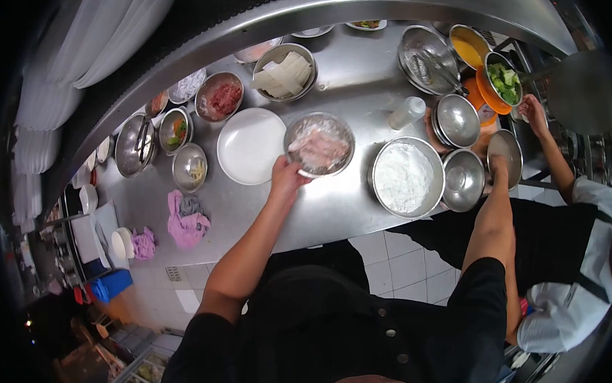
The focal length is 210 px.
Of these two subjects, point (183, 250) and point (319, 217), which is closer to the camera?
point (319, 217)

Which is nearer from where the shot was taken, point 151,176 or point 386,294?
point 151,176

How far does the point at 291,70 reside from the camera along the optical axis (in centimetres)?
50.7

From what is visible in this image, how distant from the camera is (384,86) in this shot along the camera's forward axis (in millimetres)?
563

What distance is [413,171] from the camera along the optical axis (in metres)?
0.55

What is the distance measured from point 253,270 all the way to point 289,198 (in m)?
0.18

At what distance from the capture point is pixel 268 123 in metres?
0.58

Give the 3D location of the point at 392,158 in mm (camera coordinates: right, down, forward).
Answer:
(245, -96, 558)

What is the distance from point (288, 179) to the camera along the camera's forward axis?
460mm

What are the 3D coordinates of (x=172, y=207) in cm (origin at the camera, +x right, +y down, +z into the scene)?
(-48.6, 5.7, 64.6)

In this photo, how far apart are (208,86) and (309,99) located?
344mm

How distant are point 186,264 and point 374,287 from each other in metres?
1.43

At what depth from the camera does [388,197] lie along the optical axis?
1.781 feet

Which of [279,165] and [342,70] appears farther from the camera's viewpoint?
[342,70]

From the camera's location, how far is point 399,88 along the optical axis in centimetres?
56.0

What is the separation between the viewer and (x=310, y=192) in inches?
24.78

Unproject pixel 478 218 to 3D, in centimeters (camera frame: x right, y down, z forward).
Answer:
(40.9, 6.4, 36.7)

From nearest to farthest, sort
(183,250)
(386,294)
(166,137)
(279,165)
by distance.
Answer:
(279,165), (166,137), (183,250), (386,294)

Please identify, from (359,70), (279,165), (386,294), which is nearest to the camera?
(279,165)

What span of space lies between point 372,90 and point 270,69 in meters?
0.31

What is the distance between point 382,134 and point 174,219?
75.0 centimetres

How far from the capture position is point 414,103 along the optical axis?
39.7cm

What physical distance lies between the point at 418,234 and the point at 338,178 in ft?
2.89
